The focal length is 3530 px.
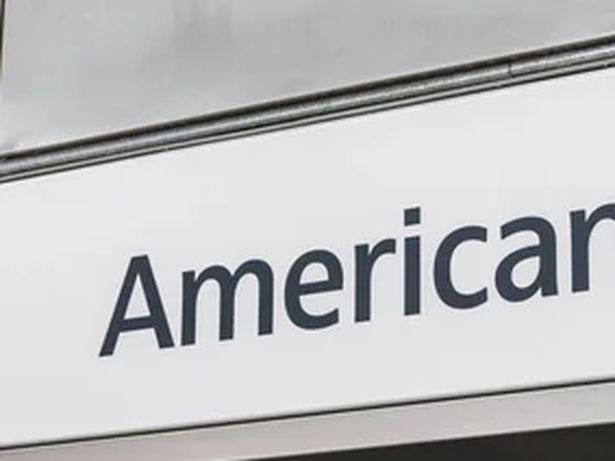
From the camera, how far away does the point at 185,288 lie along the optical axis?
6.11 metres

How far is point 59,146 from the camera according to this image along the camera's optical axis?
22.2 ft

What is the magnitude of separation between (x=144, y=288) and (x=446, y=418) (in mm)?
858

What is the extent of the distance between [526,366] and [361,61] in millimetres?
958

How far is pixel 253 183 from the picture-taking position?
617 cm

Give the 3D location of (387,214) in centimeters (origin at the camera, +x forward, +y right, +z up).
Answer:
(581, 13, 3)

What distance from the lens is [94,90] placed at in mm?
6806

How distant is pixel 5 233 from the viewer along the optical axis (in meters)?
6.67

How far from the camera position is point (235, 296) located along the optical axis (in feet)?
19.6

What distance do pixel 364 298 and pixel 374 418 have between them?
208mm

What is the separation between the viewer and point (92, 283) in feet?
20.9

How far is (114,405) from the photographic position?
241 inches

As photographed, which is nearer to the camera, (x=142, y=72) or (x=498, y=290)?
(x=498, y=290)

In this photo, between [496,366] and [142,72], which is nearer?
[496,366]

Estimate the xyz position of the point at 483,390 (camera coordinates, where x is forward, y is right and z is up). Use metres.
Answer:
(5.49, 0.27, -0.25)

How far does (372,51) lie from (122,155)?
0.61m

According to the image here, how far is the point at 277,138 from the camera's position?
6192mm

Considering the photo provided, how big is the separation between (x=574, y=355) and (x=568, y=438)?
149mm

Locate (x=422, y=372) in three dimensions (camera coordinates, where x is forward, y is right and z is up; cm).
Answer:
(560, 18, -23)

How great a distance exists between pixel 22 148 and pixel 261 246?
984 mm
